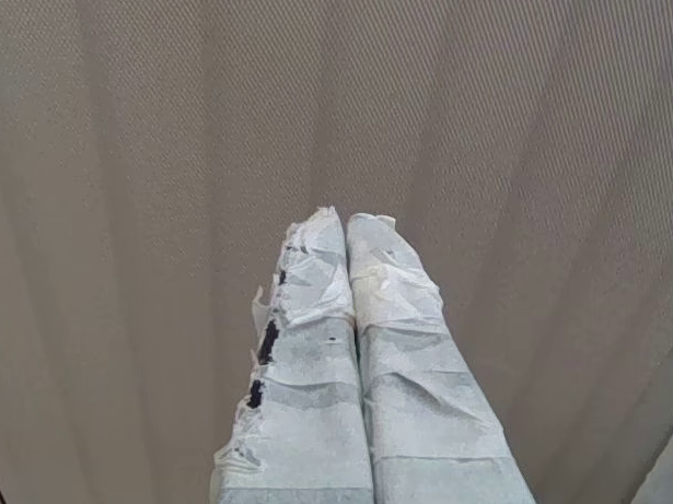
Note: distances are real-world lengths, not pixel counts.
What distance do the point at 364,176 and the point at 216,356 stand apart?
0.141m

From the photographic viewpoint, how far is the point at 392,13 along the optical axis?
270 mm

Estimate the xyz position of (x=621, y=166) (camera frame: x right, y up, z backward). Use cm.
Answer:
(12.7, 3.8, -33.0)

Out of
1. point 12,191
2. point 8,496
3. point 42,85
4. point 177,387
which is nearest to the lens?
point 42,85

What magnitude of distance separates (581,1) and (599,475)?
0.390m

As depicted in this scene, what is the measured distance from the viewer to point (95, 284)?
13.71 inches

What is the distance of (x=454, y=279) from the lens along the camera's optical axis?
369mm

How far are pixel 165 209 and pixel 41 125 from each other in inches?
2.54

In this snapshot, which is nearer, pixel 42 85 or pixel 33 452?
pixel 42 85

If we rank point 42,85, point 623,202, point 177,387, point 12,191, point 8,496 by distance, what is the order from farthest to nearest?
1. point 8,496
2. point 177,387
3. point 623,202
4. point 12,191
5. point 42,85

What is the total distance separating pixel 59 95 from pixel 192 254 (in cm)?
9.8

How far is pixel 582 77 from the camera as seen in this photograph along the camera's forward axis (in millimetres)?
297

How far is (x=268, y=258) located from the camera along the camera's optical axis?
0.348 meters

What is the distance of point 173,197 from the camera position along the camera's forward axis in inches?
12.45

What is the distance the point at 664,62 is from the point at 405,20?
4.29 inches

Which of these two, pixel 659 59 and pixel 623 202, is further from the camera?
pixel 623 202

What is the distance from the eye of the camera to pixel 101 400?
0.411m

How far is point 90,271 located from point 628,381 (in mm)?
321

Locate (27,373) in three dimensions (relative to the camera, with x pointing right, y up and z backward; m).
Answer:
(-0.175, -0.069, -0.390)

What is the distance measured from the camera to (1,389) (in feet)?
1.303

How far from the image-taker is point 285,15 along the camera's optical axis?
0.266 m

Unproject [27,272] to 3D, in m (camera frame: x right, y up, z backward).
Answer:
(-0.152, -0.010, -0.339)

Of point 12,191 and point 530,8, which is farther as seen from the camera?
point 12,191
